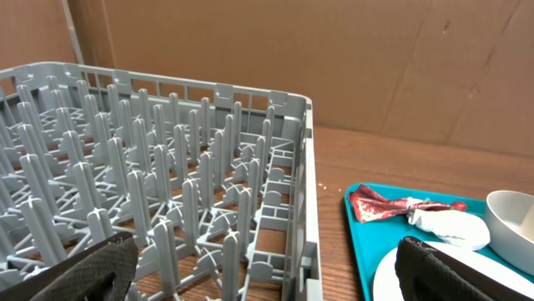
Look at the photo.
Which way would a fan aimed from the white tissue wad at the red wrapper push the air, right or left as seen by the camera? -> left
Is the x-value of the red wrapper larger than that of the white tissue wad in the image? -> no
